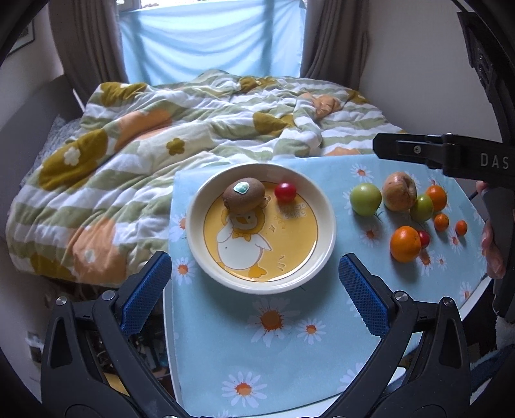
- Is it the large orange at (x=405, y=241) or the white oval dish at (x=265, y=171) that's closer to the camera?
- The large orange, I think.
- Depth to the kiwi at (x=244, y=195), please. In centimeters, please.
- It's 26.8 cm away.
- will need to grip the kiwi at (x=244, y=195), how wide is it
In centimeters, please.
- Just about 6.2 cm.
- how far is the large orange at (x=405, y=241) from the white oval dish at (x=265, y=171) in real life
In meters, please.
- It comes to 0.247 m.
